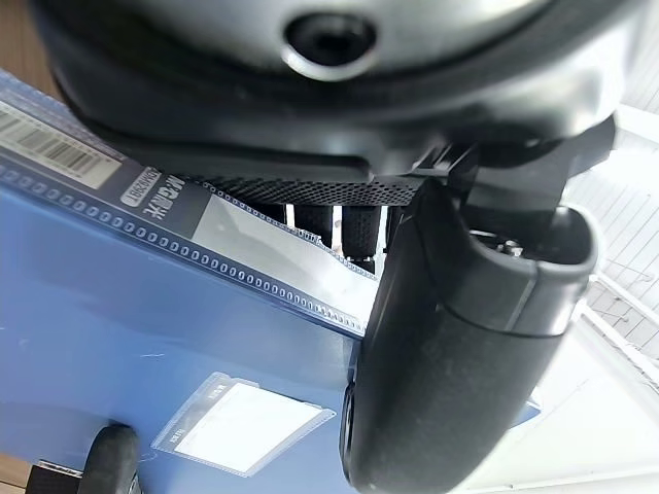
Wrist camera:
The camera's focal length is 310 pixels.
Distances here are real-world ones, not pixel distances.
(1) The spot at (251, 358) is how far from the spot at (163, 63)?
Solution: Roughly 8.4 centimetres
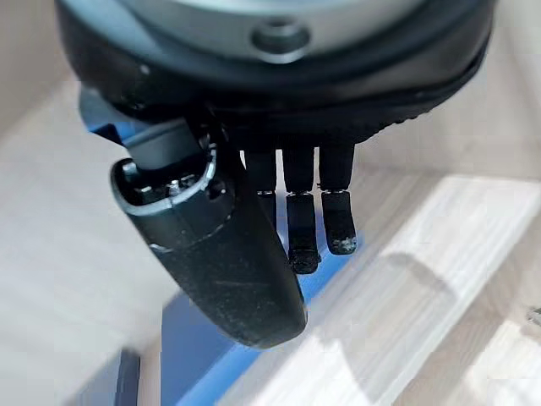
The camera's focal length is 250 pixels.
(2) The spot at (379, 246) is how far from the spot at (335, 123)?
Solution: Roughly 24.4 centimetres
